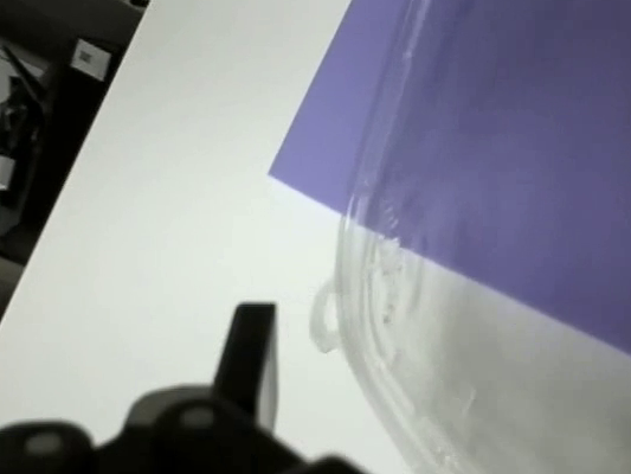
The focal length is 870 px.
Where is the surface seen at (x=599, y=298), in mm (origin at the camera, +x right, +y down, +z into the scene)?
(69, 15, 208)

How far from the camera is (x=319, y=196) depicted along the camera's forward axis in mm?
339

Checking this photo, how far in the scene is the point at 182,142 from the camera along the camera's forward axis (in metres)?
0.487

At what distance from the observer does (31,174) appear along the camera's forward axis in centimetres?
194.2

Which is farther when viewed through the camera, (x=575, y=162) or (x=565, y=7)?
(x=565, y=7)

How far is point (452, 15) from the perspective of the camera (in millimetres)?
307

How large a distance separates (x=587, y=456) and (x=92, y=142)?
512 mm

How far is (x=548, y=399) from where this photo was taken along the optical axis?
0.211m

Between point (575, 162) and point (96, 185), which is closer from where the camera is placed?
point (575, 162)

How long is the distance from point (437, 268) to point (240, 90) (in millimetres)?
215

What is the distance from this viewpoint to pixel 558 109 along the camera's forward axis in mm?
244

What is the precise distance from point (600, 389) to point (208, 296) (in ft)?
0.729

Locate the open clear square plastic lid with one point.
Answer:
[630, 179]

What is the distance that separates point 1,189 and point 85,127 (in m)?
0.229

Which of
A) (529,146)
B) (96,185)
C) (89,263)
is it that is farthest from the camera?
(96,185)

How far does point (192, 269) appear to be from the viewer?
0.415 m

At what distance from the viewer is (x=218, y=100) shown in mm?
466

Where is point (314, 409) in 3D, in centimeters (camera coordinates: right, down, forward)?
(0.0, 5.8, 29.1)
